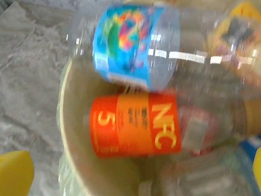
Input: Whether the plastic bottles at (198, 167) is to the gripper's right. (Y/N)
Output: Y.
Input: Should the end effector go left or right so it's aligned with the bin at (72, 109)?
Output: Left.
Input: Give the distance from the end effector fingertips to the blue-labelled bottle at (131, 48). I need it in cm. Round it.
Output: 9 cm.
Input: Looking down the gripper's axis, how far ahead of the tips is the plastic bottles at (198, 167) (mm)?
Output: 67 mm.
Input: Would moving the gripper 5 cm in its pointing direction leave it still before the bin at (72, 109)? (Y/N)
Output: Y.
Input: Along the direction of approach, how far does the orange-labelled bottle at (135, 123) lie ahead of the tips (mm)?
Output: 82 mm.
